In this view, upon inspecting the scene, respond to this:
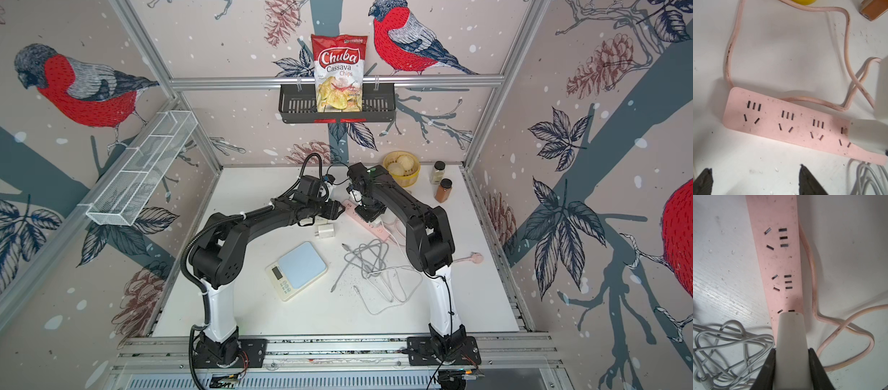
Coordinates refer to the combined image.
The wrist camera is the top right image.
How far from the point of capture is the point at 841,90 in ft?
0.903

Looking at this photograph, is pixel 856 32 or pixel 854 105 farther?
pixel 856 32

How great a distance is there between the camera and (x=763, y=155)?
17.3 centimetres

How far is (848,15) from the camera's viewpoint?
300 mm

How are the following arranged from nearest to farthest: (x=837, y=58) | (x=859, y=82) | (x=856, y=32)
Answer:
1. (x=859, y=82)
2. (x=837, y=58)
3. (x=856, y=32)

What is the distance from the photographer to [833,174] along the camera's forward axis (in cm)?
21.8

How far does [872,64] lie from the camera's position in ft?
1.126

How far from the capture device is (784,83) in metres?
0.219

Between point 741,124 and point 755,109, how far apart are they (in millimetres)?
22

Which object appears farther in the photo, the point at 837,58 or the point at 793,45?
the point at 837,58

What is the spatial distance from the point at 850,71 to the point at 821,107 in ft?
0.292

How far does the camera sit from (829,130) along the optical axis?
195 mm

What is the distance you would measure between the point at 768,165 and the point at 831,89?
6.33 inches

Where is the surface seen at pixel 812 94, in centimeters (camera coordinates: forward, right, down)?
(24.0, 3.1, -0.5)

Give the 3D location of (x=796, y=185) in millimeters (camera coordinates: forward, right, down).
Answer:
(185, 5, 103)

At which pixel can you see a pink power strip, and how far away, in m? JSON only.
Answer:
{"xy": [787, 122], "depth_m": 0.169}

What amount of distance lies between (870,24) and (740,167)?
1.356 feet

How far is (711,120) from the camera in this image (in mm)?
151
